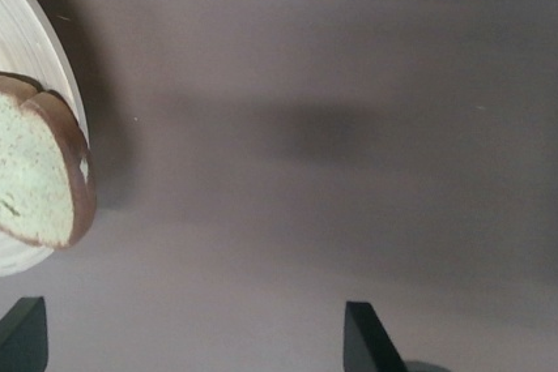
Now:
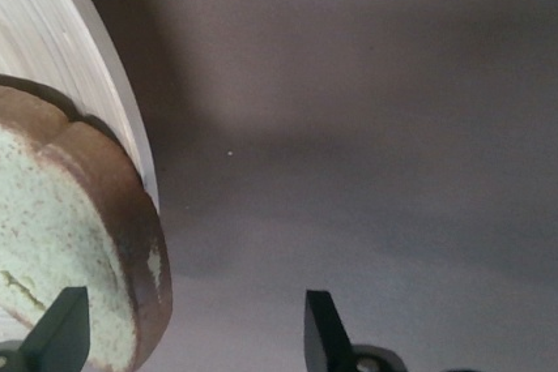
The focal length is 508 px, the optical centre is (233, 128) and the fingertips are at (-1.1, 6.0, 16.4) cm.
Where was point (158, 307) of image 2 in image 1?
[87, 197]
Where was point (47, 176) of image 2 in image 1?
[25, 119]
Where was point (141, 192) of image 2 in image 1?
[77, 127]
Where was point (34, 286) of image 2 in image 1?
[13, 199]
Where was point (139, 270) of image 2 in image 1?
[75, 169]
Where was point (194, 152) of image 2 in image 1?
[113, 119]
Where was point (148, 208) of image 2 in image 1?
[80, 136]
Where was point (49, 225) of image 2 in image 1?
[25, 150]
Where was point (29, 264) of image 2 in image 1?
[11, 182]
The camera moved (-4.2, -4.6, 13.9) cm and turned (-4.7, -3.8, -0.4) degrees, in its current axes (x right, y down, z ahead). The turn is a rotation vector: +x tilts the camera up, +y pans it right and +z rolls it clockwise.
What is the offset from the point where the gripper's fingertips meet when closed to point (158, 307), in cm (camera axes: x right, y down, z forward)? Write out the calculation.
Match in image 1: (87, 197)
Lens distortion: small
Corrected for the turn = (87, 197) rotated by (4.7, 3.8, 0.4) degrees = (123, 153)
Shift in y = 153 − 307 = -154 px
Pixels from centre = 153 − 128 = 25 px
Depth = (focal length × move down − pixels from centre × move ahead) ÷ shift = (508 × (-4.6) − 25 × 13.9) ÷ (-154) = (-2336.8 − 347.5) ÷ (-154) = -2684.3 ÷ (-154) = 17.4 cm
Right of the camera = (x − centre x) × depth ÷ focal length = (158 − 233) × 17.4 ÷ 508 = -2.6 cm
Down from the camera = (y − centre y) × depth ÷ focal length = (307 − 128) × 17.4 ÷ 508 = 6.1 cm
From the fingertips = (right, down, depth) − fingertips = (-2.6, 6.1, 17.4) − (-1.1, 6.0, 16.4) = (-1.5, 0.1, 1.0) cm
If I closed now, would that point be between the fingertips? maybe
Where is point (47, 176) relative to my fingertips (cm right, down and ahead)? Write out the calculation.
Match in image 1: (25, 119)
Lens distortion: small
Corrected for the turn = (25, 119) rotated by (4.7, 3.8, 0.4) degrees = (63, 77)
Shift in y = 77 − 176 = -99 px
Pixels from centre = 77 − 128 = -51 px
Depth = (focal length × move down − pixels from centre × move ahead) ÷ shift = (508 × (-4.6) − (-51) × 13.9) ÷ (-99) = (-2336.8 − (-708.9)) ÷ (-99) = -1627.9 ÷ (-99) = 16.4 cm
Right of the camera = (x − centre x) × depth ÷ focal length = (47 − 233) × 16.4 ÷ 508 = -6.0 cm
Down from the camera = (y − centre y) × depth ÷ focal length = (176 − 128) × 16.4 ÷ 508 = 1.5 cm
From the fingertips = (right, down, depth) − fingertips = (-6.0, 1.5, 16.4) − (-1.1, 6.0, 16.4) = (-4.9, -4.5, 0.0) cm
If I closed now, would that point be between the fingertips? no
